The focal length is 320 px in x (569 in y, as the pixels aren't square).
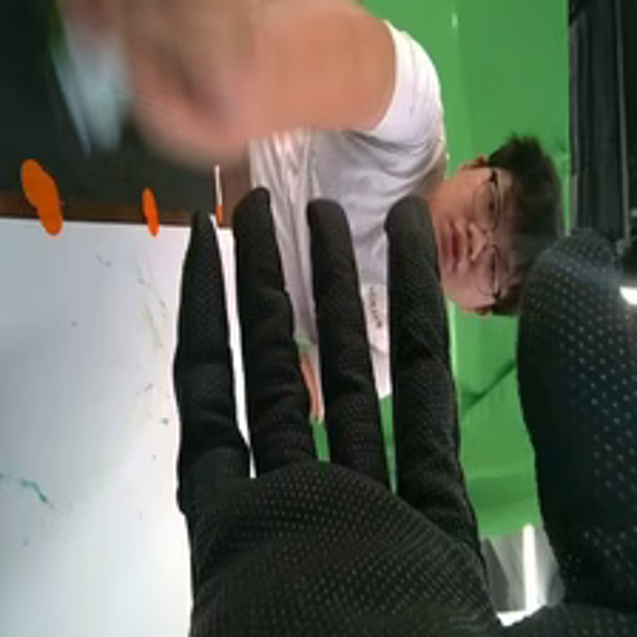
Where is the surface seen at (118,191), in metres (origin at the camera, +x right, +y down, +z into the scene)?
(-0.137, -0.047, 0.214)

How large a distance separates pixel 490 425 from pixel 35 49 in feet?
4.785

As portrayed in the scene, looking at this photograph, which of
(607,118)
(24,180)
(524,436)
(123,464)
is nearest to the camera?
(24,180)

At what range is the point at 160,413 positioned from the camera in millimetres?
244

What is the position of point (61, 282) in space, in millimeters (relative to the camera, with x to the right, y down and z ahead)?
(-139, -10, 169)

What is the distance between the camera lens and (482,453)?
1318 mm

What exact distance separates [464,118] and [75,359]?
4.933 feet

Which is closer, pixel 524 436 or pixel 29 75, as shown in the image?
pixel 29 75

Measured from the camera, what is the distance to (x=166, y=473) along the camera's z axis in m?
0.247

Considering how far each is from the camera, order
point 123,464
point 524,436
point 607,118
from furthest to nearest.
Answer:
1. point 607,118
2. point 524,436
3. point 123,464

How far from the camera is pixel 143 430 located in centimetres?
22.4

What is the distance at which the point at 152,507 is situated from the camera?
22.8 centimetres

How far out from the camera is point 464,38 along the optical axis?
1.361 m

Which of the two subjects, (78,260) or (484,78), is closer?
(78,260)

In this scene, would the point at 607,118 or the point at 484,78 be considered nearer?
the point at 484,78

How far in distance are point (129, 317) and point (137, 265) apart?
0.024 metres

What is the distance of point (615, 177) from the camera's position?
234.5cm

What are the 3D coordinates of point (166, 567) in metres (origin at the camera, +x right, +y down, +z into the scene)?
(-0.118, 0.107, 0.242)

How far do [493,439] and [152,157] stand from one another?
1.397m

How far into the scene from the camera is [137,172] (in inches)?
9.25

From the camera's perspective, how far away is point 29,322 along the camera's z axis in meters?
0.153

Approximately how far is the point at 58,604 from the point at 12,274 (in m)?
0.092

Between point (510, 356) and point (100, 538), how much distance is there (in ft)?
4.688
